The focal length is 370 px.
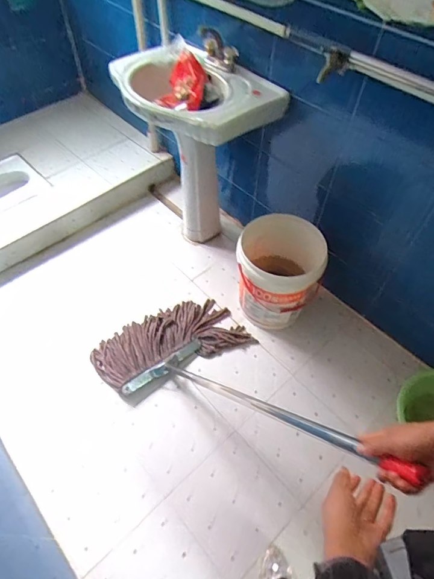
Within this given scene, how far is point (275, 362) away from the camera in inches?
56.25

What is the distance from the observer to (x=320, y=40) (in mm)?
1037

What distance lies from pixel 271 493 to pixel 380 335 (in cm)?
75.3

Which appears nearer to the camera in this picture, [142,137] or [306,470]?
[306,470]

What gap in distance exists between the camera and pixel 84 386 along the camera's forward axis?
1.402 m

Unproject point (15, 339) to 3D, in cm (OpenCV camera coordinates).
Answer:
(-85.3, 21.3, 155.3)

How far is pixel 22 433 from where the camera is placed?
4.300 feet

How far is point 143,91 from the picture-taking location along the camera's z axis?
4.968 ft

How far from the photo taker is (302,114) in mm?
1269

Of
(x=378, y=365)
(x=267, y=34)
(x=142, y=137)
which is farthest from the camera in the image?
(x=142, y=137)

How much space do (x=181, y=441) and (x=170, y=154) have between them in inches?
60.88

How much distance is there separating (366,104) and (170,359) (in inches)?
41.22

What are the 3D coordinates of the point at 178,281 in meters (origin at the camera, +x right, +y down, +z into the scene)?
(-0.179, -0.037, 1.689)

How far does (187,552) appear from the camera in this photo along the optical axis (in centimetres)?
108.6

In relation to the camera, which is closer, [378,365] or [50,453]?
[50,453]

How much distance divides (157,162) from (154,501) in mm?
1642

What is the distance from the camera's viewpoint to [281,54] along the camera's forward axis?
1.189 meters

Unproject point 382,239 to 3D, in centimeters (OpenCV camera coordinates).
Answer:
(59.2, -17.8, 131.2)

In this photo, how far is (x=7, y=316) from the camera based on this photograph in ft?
5.302

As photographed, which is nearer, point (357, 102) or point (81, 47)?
point (357, 102)

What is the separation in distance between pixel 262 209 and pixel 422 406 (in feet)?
3.353

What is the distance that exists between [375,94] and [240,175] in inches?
29.88

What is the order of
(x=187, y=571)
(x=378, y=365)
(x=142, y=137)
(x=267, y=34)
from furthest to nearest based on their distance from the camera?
(x=142, y=137), (x=378, y=365), (x=267, y=34), (x=187, y=571)
